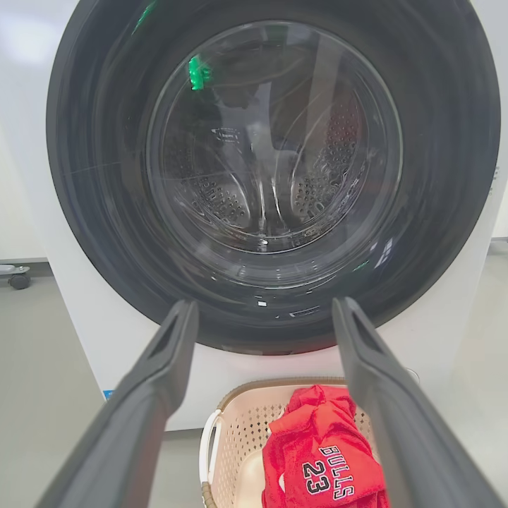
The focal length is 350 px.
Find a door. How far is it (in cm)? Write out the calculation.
Pixel: (103, 176)
Endpoints: (53, 177), (491, 177)
Size in the image = 491 - 53 = 438 px
Physical size ≈ 46.4 cm
Depth = focal length * physical size / size in the image = 350 * 46.4 / 438 = 37.1 cm
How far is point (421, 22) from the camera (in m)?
0.31
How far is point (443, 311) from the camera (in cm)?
49.9
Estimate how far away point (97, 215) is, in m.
0.39
